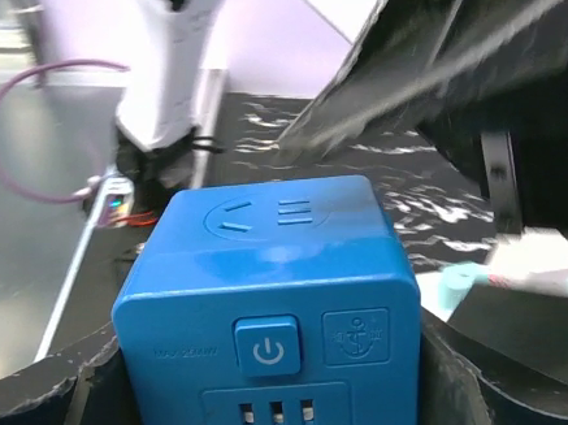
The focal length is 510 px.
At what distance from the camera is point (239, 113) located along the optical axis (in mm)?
795

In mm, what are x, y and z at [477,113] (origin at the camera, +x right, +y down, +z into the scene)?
(62, -31, 163)

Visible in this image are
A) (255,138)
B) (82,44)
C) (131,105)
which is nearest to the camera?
(131,105)

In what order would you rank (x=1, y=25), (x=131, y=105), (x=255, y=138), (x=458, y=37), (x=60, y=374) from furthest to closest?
(x=1, y=25) > (x=255, y=138) > (x=131, y=105) > (x=458, y=37) > (x=60, y=374)

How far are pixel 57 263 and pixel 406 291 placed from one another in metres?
0.581

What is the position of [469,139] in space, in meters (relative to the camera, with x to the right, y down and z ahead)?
(0.064, -0.025, 0.175)

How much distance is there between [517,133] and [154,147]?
0.424 m

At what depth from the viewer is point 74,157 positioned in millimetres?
721

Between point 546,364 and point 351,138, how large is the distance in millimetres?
99

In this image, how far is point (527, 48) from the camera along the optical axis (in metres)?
0.101

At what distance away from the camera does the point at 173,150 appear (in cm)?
55.8

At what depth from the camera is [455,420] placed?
88mm

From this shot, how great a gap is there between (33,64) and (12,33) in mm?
168

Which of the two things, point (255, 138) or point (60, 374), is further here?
point (255, 138)

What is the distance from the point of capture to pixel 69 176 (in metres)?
0.696

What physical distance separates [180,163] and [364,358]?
1.802 ft

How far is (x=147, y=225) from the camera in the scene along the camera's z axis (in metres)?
0.632

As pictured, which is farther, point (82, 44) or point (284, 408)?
point (82, 44)

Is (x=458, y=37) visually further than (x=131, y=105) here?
No

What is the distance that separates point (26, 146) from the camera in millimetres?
736

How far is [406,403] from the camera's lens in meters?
0.102

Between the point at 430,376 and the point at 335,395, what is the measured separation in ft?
0.066

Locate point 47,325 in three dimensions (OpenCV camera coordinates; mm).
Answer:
(-255, 122, 540)
